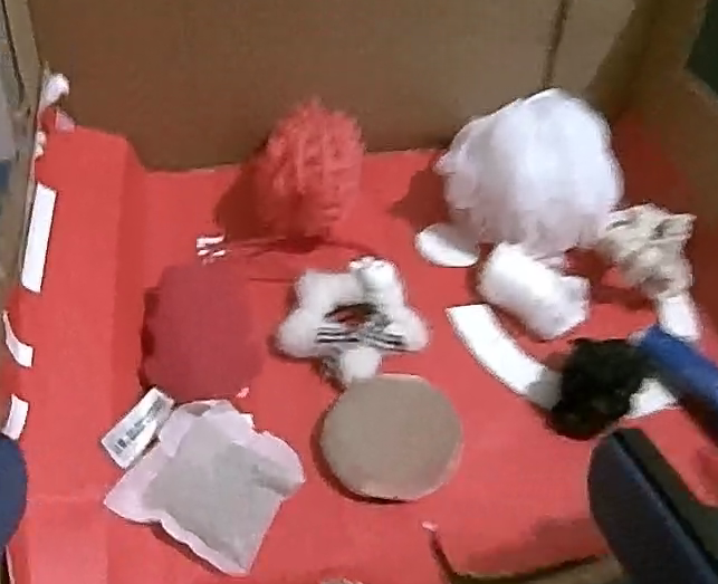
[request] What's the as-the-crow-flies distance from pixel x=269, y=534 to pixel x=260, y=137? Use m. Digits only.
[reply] 0.213
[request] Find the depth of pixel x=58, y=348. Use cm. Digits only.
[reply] 24.5
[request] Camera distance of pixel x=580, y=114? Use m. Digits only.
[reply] 0.323
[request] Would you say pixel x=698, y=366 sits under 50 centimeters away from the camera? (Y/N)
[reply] Y
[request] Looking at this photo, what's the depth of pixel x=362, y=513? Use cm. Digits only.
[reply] 24.3
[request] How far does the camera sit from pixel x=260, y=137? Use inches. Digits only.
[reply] 14.2
